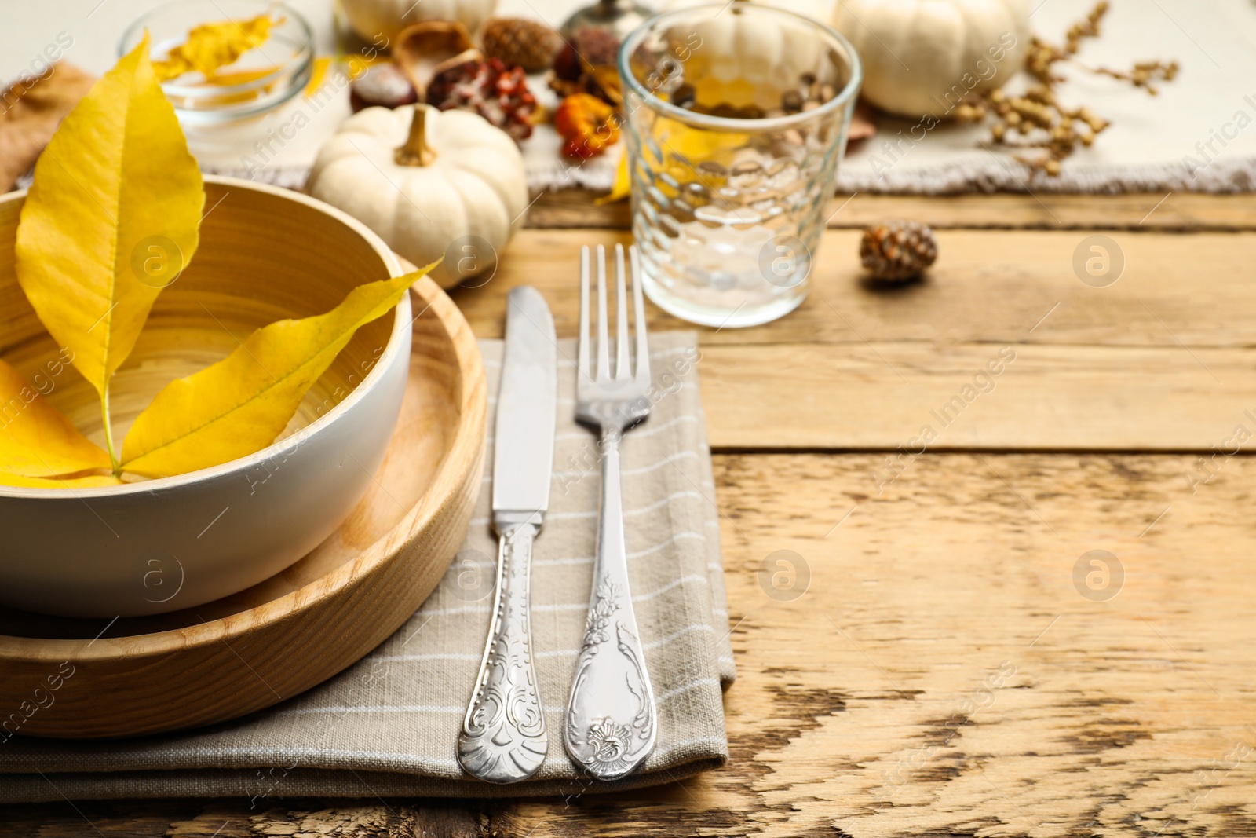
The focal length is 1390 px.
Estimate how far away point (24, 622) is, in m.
0.38
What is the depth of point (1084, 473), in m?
0.48
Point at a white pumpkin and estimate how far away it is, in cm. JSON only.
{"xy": [427, 184], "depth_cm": 53.9}
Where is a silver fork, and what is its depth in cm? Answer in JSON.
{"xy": [613, 618], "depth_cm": 40.6}
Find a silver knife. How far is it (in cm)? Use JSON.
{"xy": [515, 524], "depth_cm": 43.0}
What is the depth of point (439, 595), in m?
0.41
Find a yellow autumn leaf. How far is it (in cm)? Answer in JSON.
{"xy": [111, 219], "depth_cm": 38.3}
